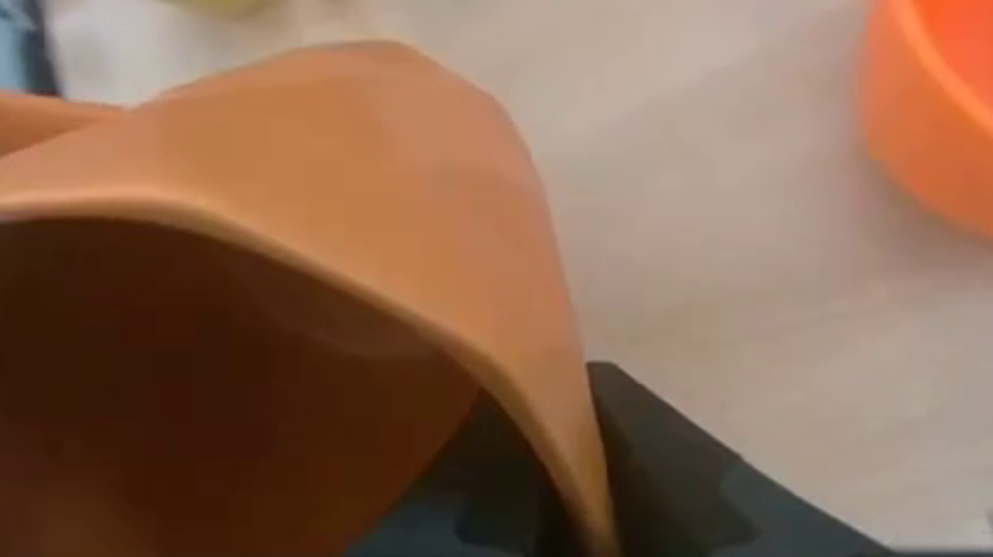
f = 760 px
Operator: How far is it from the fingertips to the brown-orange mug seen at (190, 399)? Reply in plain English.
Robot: The brown-orange mug seen at (190, 399) lies roughly 2.8 inches from the fingertips.
